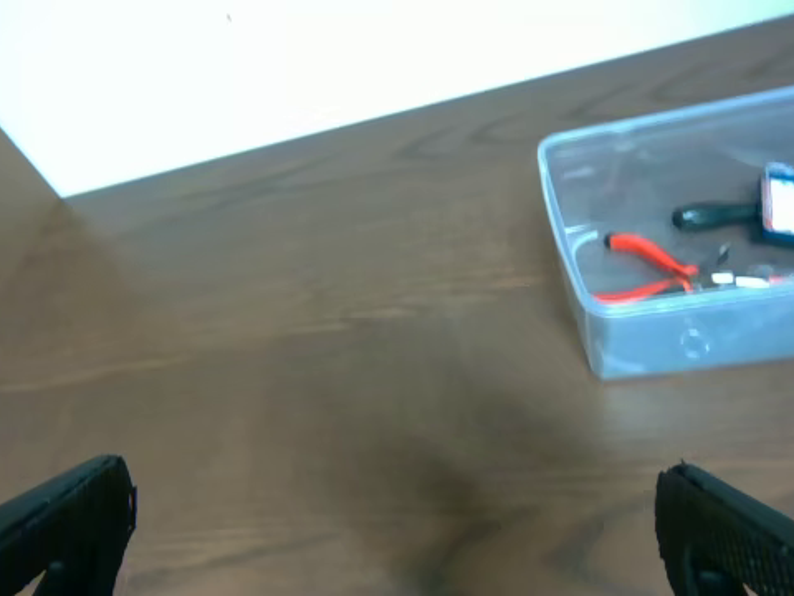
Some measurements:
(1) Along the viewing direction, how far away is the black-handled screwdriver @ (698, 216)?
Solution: 450 mm
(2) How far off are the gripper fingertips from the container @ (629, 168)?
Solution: 425 mm
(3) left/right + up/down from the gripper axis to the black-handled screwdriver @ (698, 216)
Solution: Right 255 mm / down 63 mm
